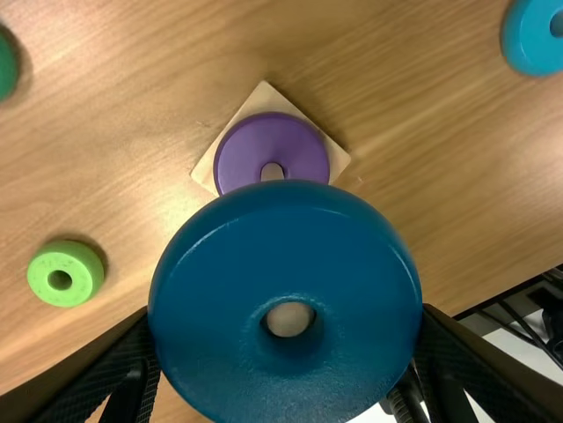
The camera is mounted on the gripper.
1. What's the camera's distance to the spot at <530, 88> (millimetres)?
About 260 millimetres.
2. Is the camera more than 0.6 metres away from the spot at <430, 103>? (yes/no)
no
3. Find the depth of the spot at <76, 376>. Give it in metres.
Around 0.060 metres.
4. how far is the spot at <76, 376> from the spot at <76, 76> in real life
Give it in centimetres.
Just about 23.4 centimetres.
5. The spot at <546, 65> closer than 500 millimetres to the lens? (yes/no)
yes
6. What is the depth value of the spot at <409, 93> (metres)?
Roughly 0.254 metres.
